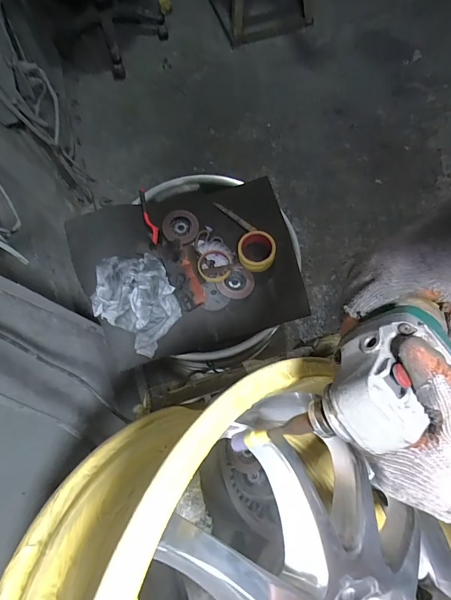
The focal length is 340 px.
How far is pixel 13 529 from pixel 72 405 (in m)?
0.233

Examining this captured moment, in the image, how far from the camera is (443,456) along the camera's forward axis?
211 mm

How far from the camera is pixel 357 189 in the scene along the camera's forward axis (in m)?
1.299

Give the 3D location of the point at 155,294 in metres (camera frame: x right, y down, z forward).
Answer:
(-0.157, -0.012, 0.752)

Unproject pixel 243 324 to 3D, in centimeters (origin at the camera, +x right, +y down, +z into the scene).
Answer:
(4.2, 5.9, 80.4)

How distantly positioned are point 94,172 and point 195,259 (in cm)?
76.3

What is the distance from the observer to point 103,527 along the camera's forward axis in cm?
29.3

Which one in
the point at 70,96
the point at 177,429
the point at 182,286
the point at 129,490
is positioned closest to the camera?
the point at 129,490

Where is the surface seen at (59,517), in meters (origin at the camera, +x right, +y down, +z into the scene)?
(-0.161, 0.211, 0.325)

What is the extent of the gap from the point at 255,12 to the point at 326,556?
5.967 feet

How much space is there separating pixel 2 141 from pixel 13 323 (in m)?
0.547

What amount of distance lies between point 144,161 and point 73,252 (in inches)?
24.92

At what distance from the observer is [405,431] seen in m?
0.207

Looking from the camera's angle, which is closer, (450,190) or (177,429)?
(177,429)

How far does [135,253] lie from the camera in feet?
2.807

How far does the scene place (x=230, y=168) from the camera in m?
1.319

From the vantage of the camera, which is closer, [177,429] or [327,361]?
[327,361]

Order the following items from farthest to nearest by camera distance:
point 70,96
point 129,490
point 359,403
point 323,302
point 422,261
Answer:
1. point 70,96
2. point 323,302
3. point 129,490
4. point 422,261
5. point 359,403

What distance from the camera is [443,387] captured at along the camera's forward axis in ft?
0.662

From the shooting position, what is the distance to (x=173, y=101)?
4.563ft

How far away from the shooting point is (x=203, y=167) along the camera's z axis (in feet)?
4.327

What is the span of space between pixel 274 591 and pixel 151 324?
0.600 meters

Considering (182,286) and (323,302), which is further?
(323,302)
